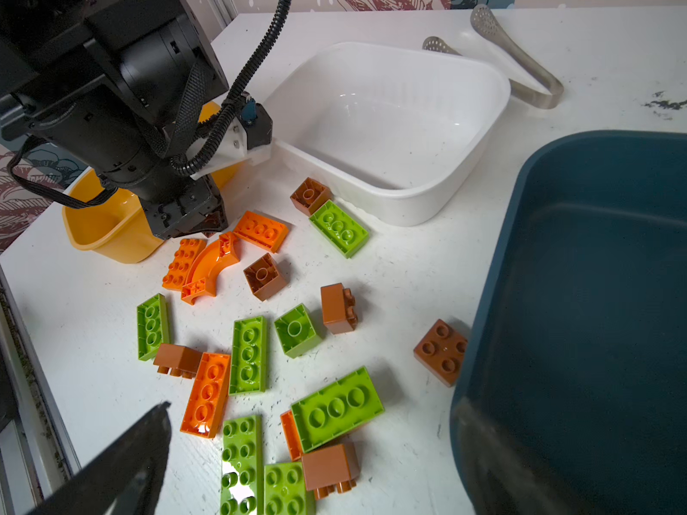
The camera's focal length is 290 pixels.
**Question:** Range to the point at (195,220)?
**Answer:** Roughly 26.7 cm.

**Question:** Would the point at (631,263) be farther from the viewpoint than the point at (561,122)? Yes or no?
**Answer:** No.

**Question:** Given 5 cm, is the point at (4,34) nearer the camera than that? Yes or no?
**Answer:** No.

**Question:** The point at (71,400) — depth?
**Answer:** Estimated at 30.0 cm.

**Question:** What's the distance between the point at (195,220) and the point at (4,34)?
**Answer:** It comes to 16.0 cm.

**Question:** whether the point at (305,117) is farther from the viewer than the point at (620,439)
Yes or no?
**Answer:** Yes.

